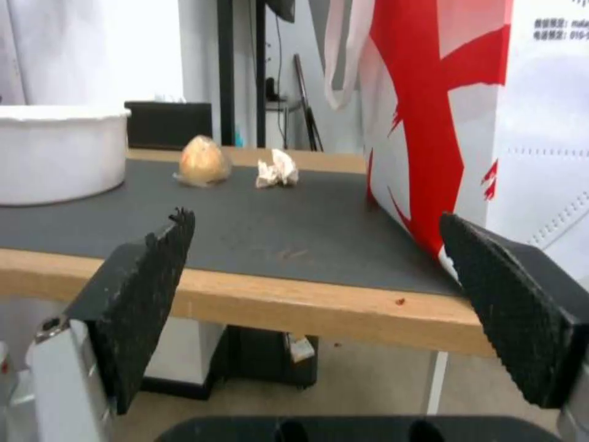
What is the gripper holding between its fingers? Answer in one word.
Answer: Nothing
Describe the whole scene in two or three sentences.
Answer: A table with a dark grey top and a light wooden edge holds a white round container, a roundish tan item in clear plastic, a crumpled white tissue and a large white bag with red markings. Two black gripper fingers reach in from the left and right in the foreground. Behind and below the table are a pale floor, a black and white object and some dark equipment.
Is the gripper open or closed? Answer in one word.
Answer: Open
The crumpled white tissue @ (277, 169): more than 330 mm from the lens or not? Yes or no?
Answer: yes
I'd like the distance from the camera to the white-and-red takeout bag @ (467, 110).
Answer: around 224 mm
please estimate depth for the surface at (349, 120)
Answer: around 2927 mm
For this image, is the surface at (154, 64) less than 2000 mm away from the camera? Yes or no?
Answer: yes
